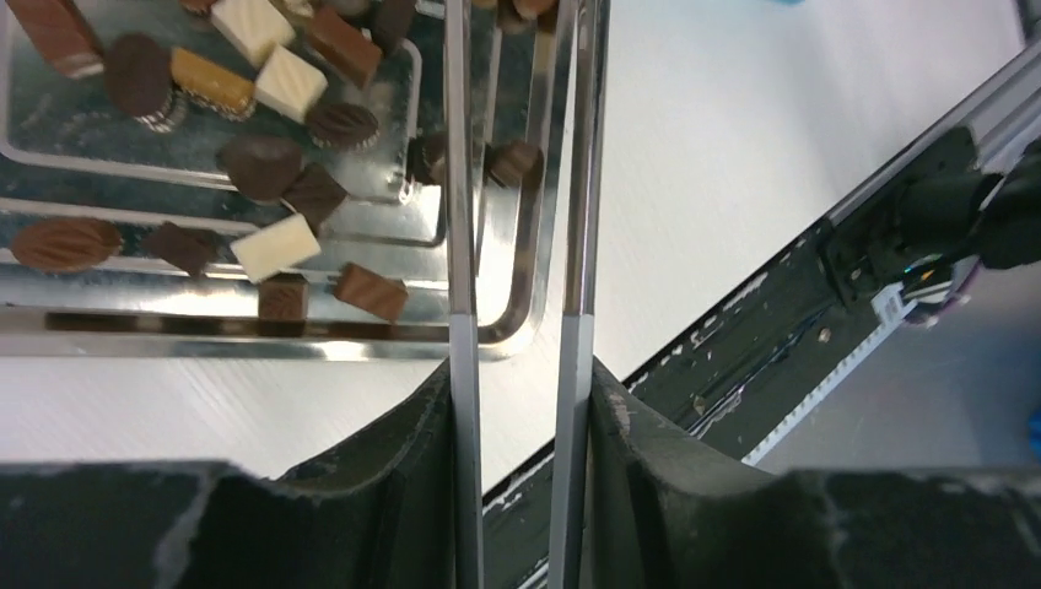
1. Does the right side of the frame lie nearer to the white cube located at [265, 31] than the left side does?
no
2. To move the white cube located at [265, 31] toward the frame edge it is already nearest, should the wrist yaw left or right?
right
